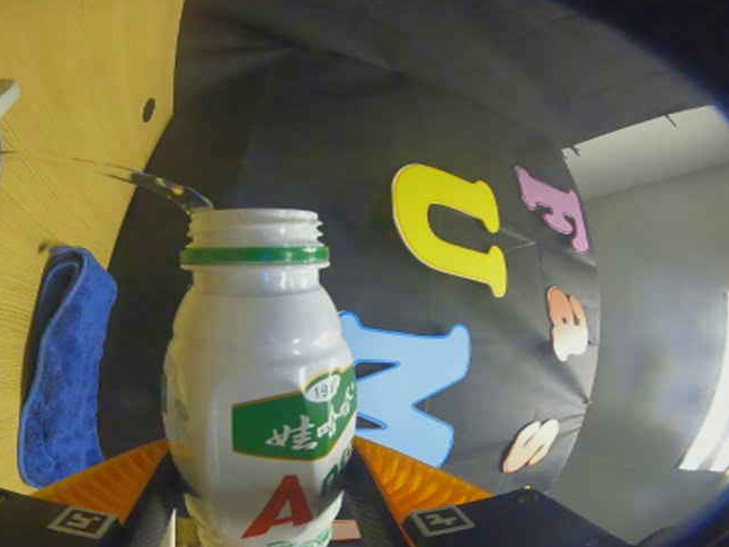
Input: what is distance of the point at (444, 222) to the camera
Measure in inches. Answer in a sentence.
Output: Its depth is about 25.0 inches.
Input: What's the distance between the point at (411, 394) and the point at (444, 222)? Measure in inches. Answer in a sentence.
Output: It comes to 14.2 inches.
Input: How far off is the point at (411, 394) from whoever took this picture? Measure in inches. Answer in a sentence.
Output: I'd say 23.2 inches.
